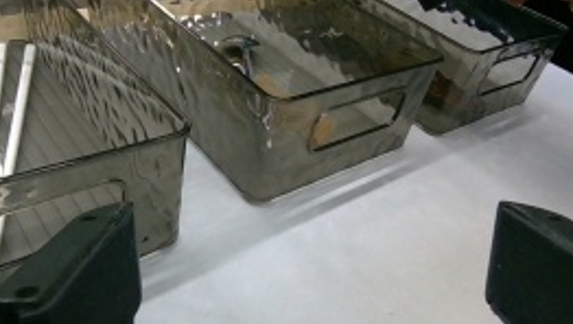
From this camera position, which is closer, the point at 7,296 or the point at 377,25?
the point at 7,296

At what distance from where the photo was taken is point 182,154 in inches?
8.63

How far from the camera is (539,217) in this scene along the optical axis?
84mm

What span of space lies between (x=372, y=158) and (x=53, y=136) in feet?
0.727

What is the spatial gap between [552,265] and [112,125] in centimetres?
26.6

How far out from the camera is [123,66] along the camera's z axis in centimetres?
25.4

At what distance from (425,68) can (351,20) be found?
9.4 centimetres

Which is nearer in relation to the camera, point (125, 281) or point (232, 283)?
point (125, 281)

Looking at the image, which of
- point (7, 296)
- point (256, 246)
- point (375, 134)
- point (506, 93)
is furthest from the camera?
point (506, 93)

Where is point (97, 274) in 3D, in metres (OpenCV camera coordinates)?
(-0.031, 0.019, 0.077)

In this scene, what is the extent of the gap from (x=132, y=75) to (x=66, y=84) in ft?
0.404

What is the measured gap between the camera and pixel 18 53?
1.229ft

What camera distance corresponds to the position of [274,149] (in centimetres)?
27.0

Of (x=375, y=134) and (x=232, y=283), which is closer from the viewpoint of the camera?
(x=232, y=283)

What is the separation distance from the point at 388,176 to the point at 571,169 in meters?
0.173

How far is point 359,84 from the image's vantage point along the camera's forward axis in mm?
279

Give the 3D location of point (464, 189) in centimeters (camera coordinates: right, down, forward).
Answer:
(13.0, 2.0, 34.8)

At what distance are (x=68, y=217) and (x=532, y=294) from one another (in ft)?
0.784

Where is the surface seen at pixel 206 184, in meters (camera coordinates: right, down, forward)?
(-0.051, 0.015, 0.300)

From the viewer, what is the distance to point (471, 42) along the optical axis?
51.0 centimetres

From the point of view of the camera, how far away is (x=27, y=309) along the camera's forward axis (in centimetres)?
6.1

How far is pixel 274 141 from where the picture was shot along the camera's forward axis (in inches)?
10.41

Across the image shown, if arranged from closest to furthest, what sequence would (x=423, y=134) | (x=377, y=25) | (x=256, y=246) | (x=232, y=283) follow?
1. (x=232, y=283)
2. (x=256, y=246)
3. (x=377, y=25)
4. (x=423, y=134)
